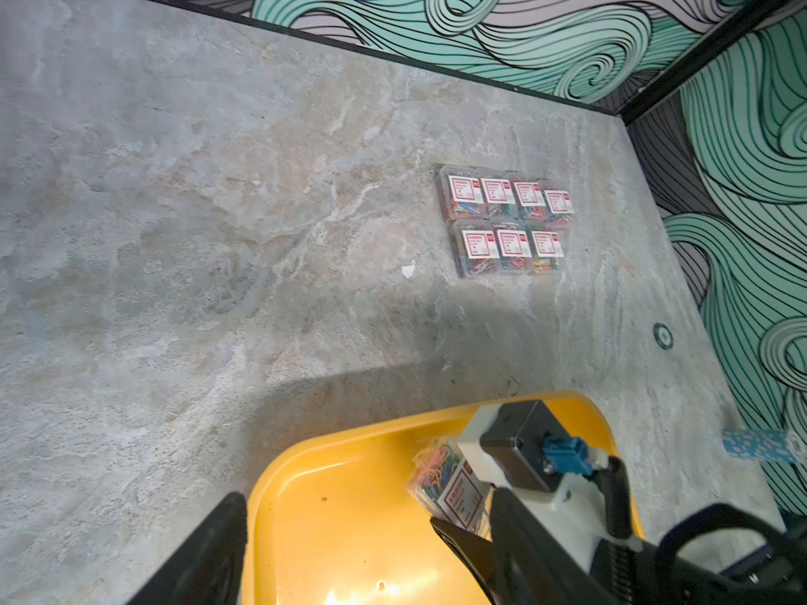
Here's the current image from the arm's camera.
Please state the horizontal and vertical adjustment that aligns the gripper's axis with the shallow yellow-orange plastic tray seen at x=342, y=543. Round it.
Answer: 2cm to the left, 21cm down.
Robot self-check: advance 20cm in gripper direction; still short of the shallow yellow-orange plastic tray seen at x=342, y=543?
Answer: No.
